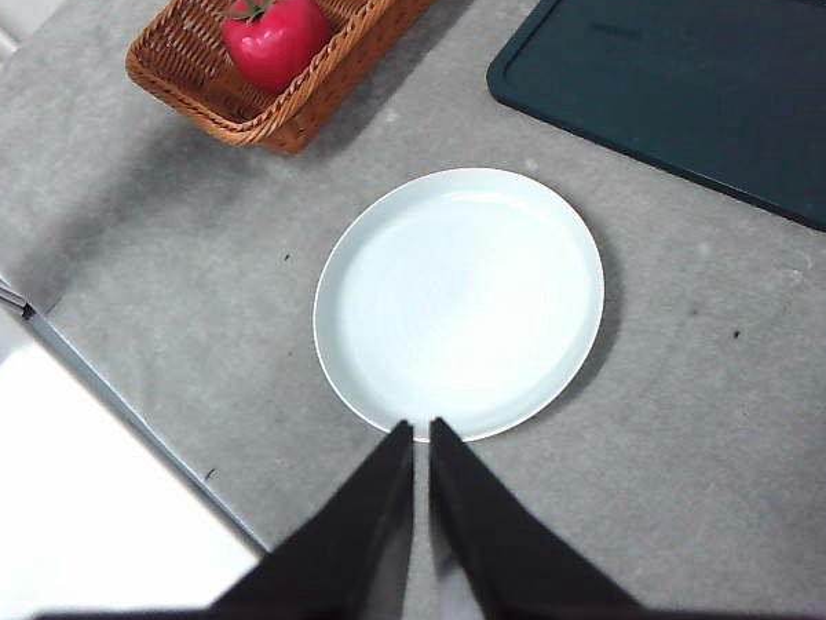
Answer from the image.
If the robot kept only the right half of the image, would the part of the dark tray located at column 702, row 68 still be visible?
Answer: yes
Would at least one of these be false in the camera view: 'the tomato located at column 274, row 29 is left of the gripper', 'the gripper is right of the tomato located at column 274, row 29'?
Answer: no
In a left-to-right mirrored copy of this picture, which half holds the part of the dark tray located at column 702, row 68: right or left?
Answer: left
